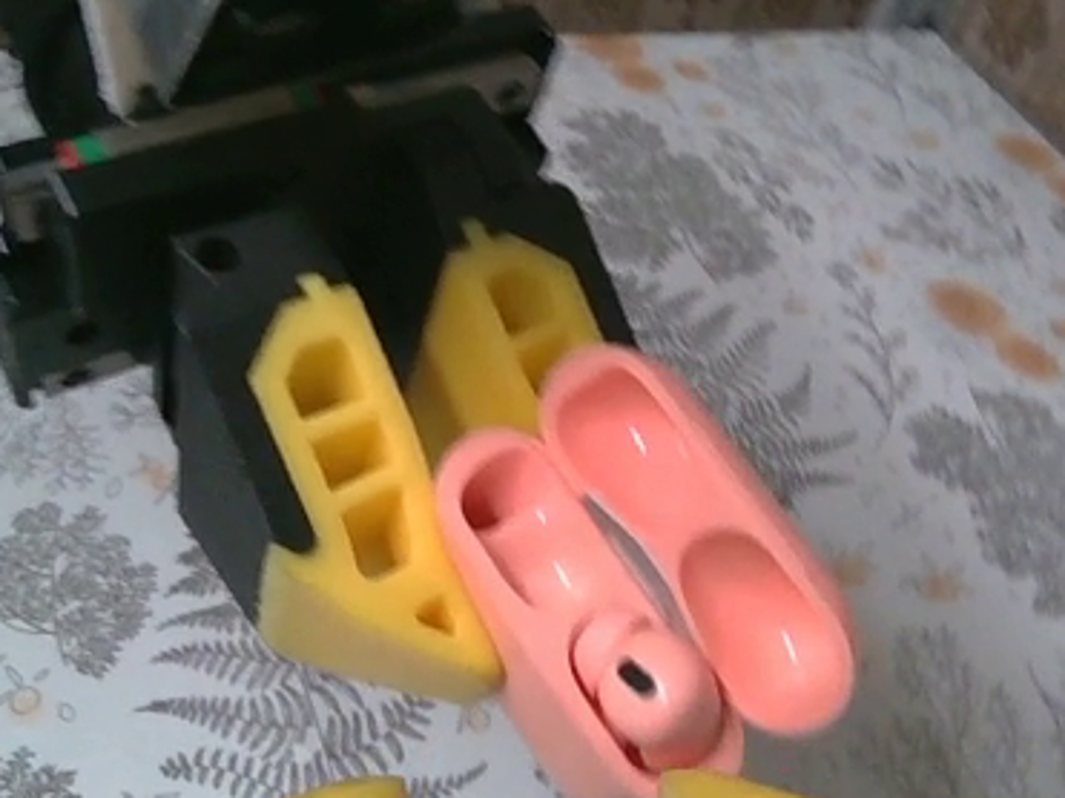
**Question:** Please work out how wide the earbud is. Give it in cm.
**Answer:** roughly 1.5 centimeters

**Question:** How much does the earbud measure along its longest side (cm)?
**Answer:** 2.3 centimeters, roughly.

